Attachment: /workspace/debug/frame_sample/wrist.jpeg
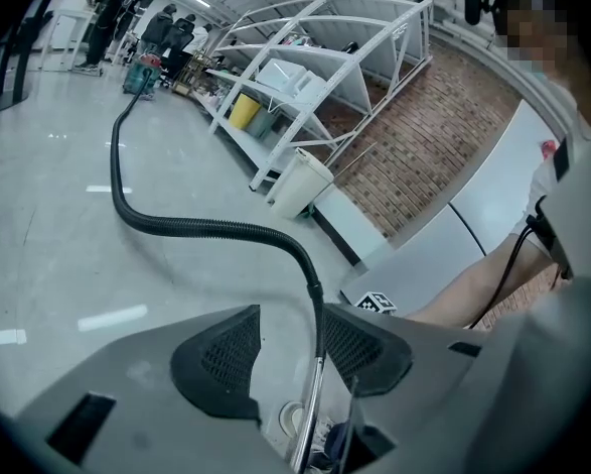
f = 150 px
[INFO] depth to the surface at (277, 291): 53.1 cm
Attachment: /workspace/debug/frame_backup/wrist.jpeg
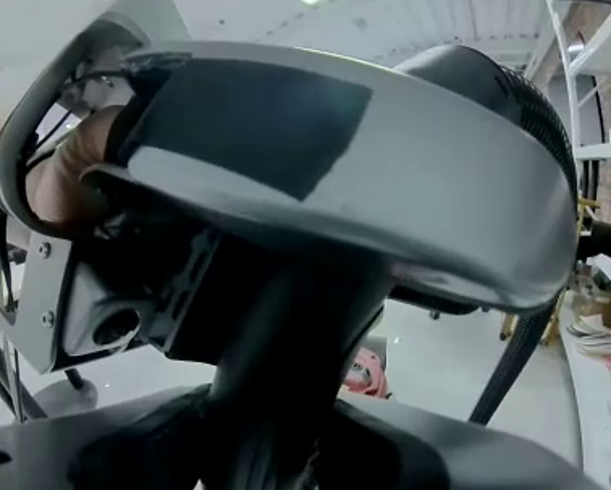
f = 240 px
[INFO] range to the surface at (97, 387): 89.7 cm
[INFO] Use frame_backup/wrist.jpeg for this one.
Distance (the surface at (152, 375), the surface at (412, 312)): 162.1 cm
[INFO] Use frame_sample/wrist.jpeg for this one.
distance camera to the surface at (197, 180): 64.1 cm
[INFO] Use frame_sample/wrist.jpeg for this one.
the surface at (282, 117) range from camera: 151.1 cm
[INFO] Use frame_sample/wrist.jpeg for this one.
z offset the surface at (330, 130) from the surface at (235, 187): 42.4 cm
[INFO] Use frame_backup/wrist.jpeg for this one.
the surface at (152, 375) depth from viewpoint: 104.2 cm
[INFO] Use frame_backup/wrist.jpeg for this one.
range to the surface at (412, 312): 153.6 cm
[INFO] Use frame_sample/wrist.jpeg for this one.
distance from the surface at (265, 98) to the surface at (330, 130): 66.3 cm
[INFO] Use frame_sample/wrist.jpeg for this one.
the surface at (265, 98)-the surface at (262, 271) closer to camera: The surface at (262, 271)
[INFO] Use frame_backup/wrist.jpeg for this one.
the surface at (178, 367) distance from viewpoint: 111.6 cm
